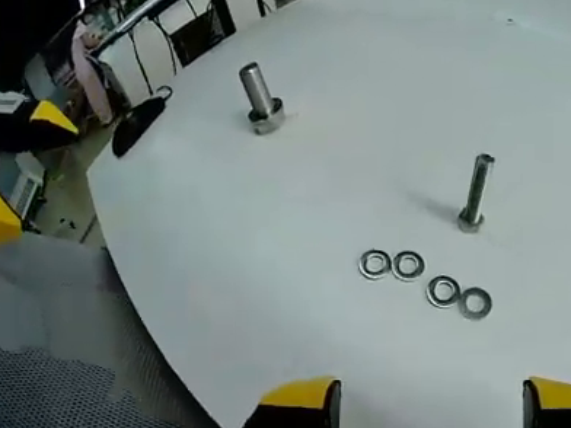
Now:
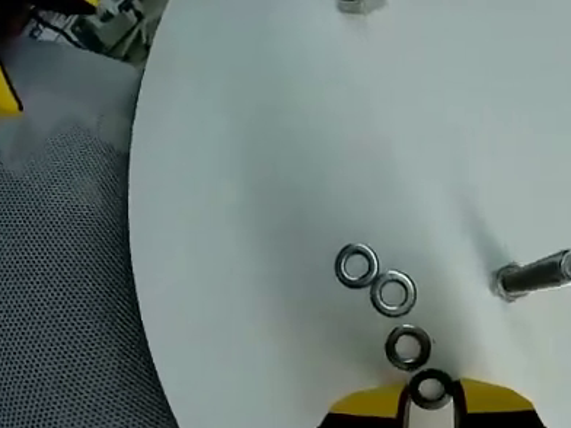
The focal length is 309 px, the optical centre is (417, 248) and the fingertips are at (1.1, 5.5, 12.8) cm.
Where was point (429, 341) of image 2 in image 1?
[448, 279]
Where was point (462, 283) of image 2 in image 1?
[442, 236]
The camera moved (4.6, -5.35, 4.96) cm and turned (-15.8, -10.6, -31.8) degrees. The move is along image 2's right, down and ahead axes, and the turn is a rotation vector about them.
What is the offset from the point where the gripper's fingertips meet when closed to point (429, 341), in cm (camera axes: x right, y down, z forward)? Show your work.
Match in image 1: (448, 279)
Lens distortion: small
Without the rotation = (448, 279) rotated by (15.8, 10.6, 31.8) degrees = (507, 225)
Parallax in y = 225 - 341 = -116 px
Pixels from centre = 225 - 248 = -23 px
Depth = (focal length × move down - pixels from centre × move ahead) / parallax = (309 × (-5.35) - (-23) × 4.96) / (-116) = (-1653.15 - (-114.08)) / (-116) = -1539.07 / (-116) = 13.3 cm
Right of the camera = (x - centre x) × depth / focal length = (429 - 417) × 13.3 / 309 = 0.5 cm
Down from the camera = (y - centre y) × depth / focal length = (341 - 248) × 13.3 / 309 = 4.0 cm
From the fingertips = (right, down, depth) - fingertips = (0.5, 4.0, 13.3) - (1.1, 5.5, 12.8) = (-0.6, -1.5, 0.5) cm
Between the fingers? maybe
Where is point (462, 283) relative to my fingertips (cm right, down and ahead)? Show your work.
Match in image 1: (442, 236)
Lens distortion: small
Without the rotation = (442, 236) rotated by (15.8, 10.6, 31.8) degrees = (528, 183)
Parallax in y = 183 - 283 = -100 px
Pixels from centre = 183 - 248 = -65 px
Depth = (focal length × move down - pixels from centre × move ahead) / parallax = (309 × (-5.35) - (-65) × 4.96) / (-100) = (-1653.15 - (-322.4)) / (-100) = -1330.75 / (-100) = 13.3 cm
Right of the camera = (x - centre x) × depth / focal length = (462 - 417) × 13.3 / 309 = 1.9 cm
Down from the camera = (y - centre y) × depth / focal length = (283 - 248) × 13.3 / 309 = 1.5 cm
From the fingertips = (right, down, depth) - fingertips = (1.9, 1.5, 13.3) - (1.1, 5.5, 12.8) = (0.8, -4.0, 0.5) cm
Between the fingers? no
